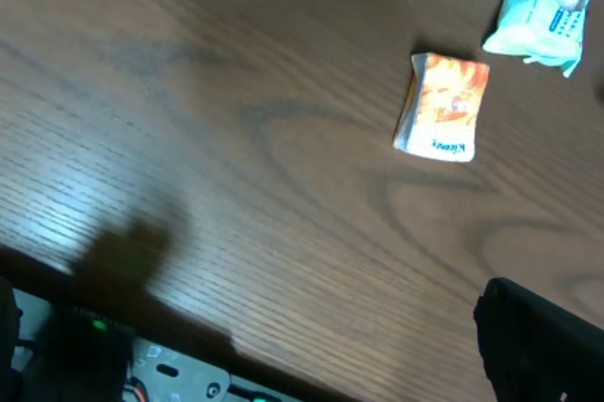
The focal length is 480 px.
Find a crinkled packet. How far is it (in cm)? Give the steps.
Location: (450, 79)
Opposite edges: (432, 157), (451, 59)
Apparent size = √((451 - 432)² + (157 - 59)²) = 100 px
Real size ≈ 7.0 cm
Depth = focal length · real size / apparent size = 480 · 7.0 / 100 = 33.6 cm
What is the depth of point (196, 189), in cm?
34.6
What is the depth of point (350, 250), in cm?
36.7
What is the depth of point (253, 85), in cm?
34.7
